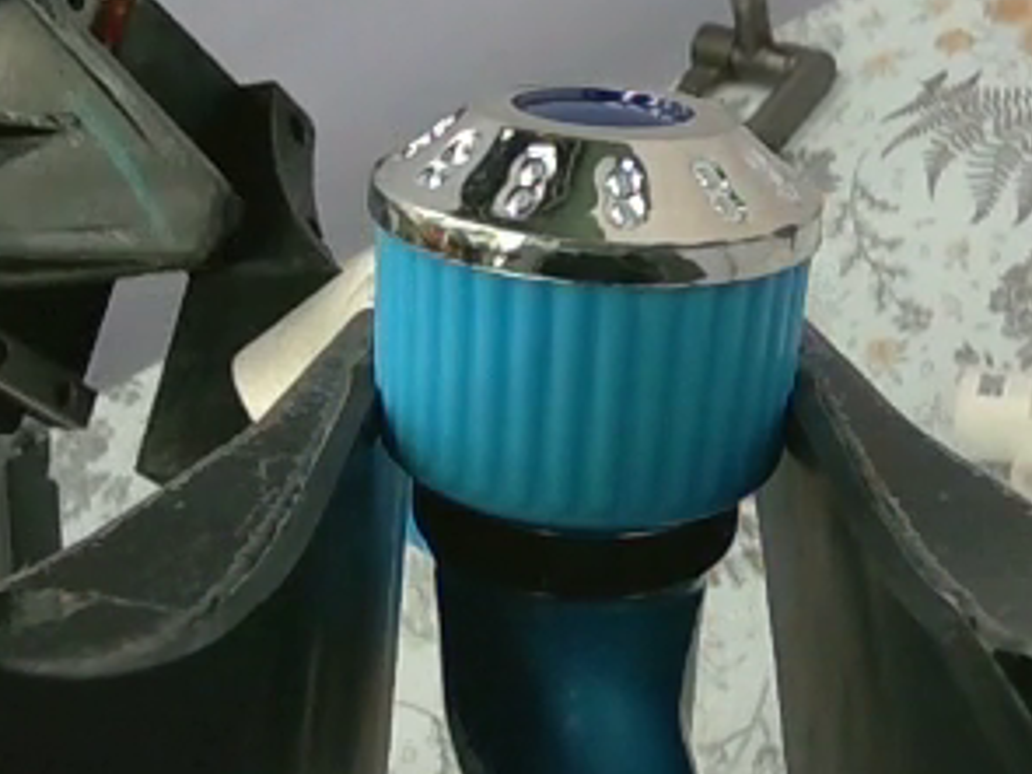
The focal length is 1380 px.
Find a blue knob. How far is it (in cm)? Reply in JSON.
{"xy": [592, 250], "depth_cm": 10.2}
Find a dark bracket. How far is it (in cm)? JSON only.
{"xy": [739, 50], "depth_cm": 76.6}
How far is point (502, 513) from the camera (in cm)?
10.9
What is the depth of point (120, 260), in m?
0.198
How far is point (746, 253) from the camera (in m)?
0.106
